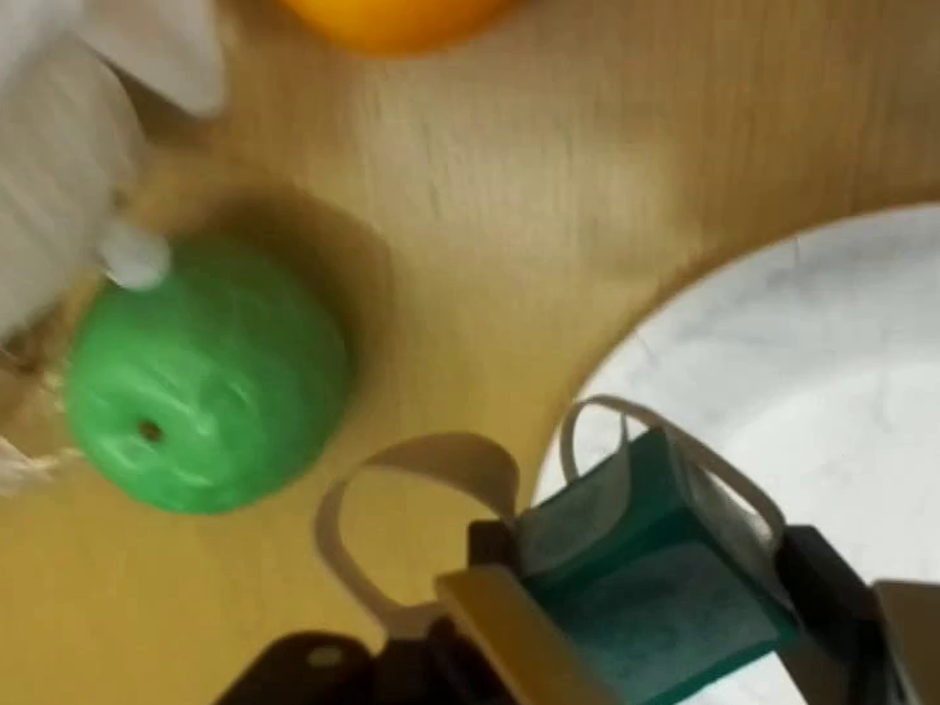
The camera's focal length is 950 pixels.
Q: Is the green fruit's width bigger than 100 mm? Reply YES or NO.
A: NO
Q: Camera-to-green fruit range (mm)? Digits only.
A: 263
